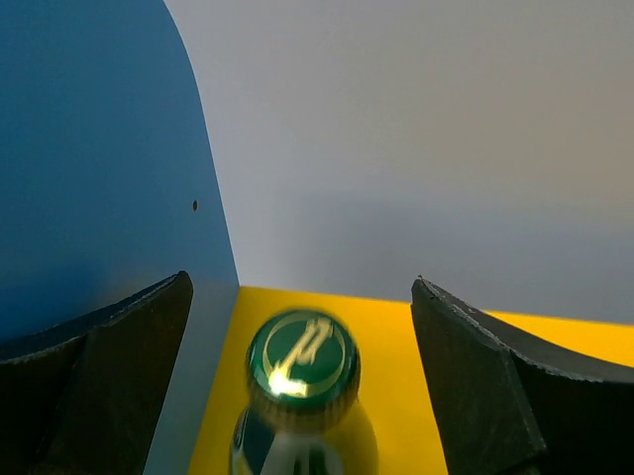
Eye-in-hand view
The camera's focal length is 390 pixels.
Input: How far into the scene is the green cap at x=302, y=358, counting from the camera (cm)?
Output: around 8.8 cm
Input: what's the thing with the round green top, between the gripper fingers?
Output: a bottle with a cap
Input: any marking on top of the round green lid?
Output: Yes, there are pale slanted streaks on it, though they're blurry.
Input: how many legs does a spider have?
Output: A spider has eight legs.
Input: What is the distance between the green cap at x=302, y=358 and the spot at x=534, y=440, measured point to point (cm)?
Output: around 4.7 cm
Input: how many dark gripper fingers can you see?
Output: Two dark fingers are visible, one on each side.
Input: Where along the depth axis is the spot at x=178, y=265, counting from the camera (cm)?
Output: around 19.1 cm
